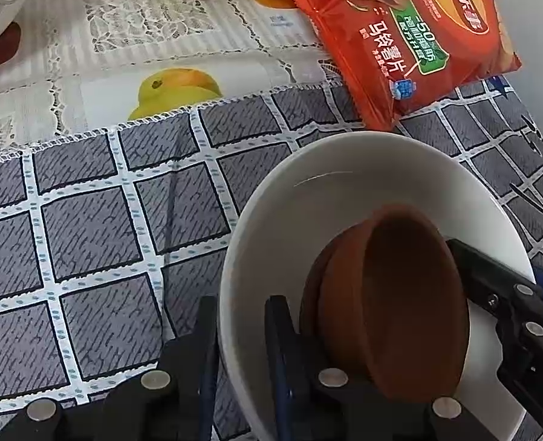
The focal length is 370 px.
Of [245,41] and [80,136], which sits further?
[245,41]

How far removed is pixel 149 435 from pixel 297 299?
0.237ft

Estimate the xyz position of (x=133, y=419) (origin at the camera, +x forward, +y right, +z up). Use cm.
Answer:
(6.1, -2.6, -3.9)

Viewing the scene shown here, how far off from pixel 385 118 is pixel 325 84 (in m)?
0.044

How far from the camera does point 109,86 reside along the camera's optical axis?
164mm

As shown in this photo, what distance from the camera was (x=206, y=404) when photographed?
74 millimetres

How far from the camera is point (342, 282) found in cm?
9.9

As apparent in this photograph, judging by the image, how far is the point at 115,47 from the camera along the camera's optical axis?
18.5cm

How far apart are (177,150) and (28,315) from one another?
96 mm

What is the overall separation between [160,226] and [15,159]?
7.6 centimetres

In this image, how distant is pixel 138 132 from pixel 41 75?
7.6 cm

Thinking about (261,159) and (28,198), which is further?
(261,159)

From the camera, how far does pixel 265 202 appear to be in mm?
105

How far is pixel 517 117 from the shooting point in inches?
10.45

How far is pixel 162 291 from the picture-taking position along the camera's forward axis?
138 millimetres

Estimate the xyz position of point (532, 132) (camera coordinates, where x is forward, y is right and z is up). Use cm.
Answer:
(26.4, 23.3, 7.6)

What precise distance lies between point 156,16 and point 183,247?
0.512ft

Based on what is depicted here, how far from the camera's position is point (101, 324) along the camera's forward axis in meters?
0.127

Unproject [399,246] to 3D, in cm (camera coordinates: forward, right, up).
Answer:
(12.3, 4.4, -0.9)

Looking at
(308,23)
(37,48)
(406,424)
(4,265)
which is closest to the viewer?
(406,424)

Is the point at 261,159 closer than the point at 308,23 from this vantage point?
Yes

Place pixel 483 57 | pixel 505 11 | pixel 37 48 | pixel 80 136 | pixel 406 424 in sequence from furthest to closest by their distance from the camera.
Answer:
pixel 505 11 > pixel 483 57 > pixel 37 48 > pixel 80 136 > pixel 406 424

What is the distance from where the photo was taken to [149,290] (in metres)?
0.137
